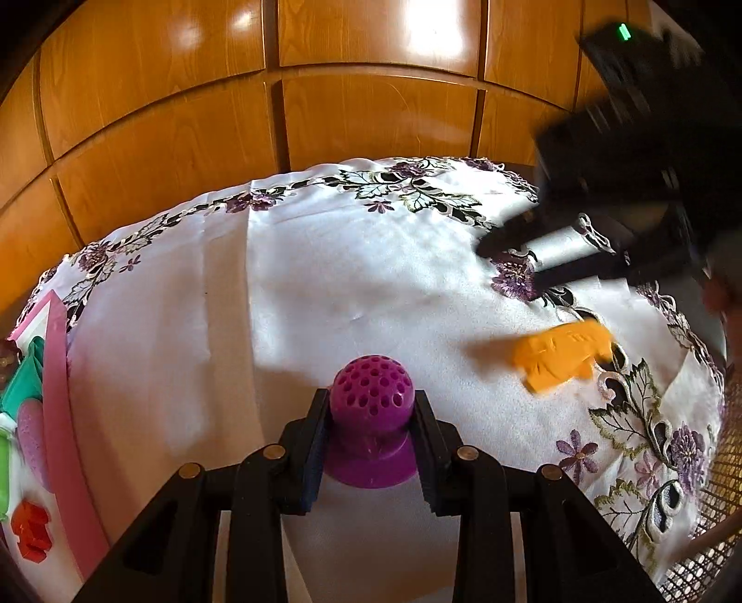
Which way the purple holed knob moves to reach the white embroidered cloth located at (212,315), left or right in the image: left.
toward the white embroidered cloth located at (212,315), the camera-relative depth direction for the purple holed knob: farther
